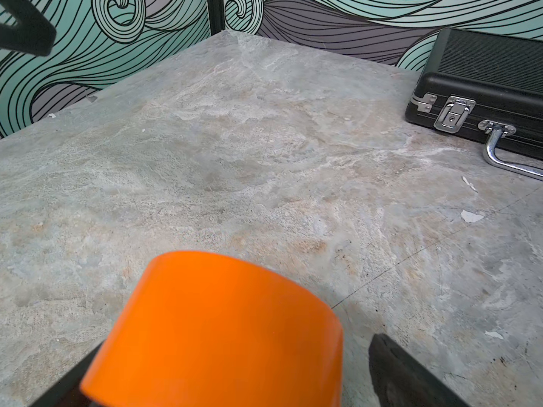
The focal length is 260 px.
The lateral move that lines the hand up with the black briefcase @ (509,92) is 0.30 m to the right.
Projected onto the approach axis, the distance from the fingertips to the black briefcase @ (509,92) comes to 0.25 m.
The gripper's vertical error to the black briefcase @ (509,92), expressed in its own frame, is 0.06 m up.
